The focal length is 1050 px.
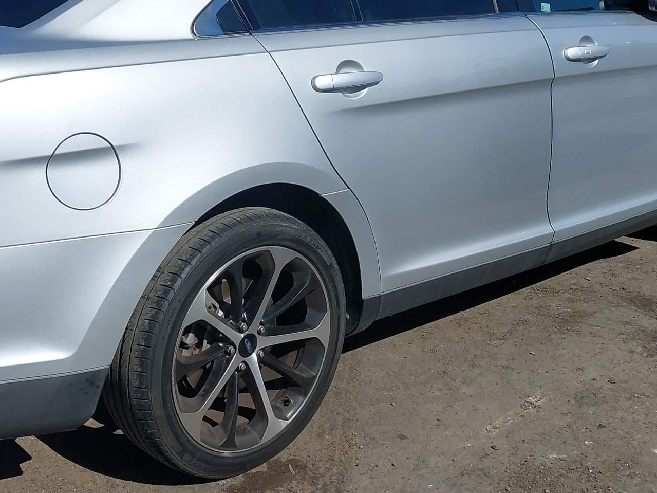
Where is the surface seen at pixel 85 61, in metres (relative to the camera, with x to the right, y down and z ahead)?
(-0.60, -0.45, 2.51)

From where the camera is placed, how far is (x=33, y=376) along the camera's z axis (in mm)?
2516

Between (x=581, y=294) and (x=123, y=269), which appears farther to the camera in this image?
(x=581, y=294)

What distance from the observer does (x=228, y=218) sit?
282 centimetres

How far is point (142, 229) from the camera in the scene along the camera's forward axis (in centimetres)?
258

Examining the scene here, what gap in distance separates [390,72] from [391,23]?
229 millimetres

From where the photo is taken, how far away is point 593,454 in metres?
3.32

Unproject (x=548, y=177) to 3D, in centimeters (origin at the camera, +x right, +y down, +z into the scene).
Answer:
(78, -25, 385)

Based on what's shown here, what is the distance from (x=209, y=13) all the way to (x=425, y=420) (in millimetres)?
1484

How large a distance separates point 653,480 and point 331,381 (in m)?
0.99

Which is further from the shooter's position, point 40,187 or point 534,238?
point 534,238

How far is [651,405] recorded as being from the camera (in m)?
3.64

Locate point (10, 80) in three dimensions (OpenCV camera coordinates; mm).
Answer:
(-740, -384, 2375)

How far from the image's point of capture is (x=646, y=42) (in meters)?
4.19

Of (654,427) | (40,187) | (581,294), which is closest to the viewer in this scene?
(40,187)

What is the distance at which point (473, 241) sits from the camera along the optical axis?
363 cm

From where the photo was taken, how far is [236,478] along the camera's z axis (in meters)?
3.11

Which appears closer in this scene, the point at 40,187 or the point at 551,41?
the point at 40,187

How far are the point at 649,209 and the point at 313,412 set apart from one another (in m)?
1.90

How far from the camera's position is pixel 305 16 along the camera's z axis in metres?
3.13

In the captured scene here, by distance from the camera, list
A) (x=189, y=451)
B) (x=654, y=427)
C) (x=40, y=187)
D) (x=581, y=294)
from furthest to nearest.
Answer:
1. (x=581, y=294)
2. (x=654, y=427)
3. (x=189, y=451)
4. (x=40, y=187)

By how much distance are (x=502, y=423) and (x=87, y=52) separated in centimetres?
181

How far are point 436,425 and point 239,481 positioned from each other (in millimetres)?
702
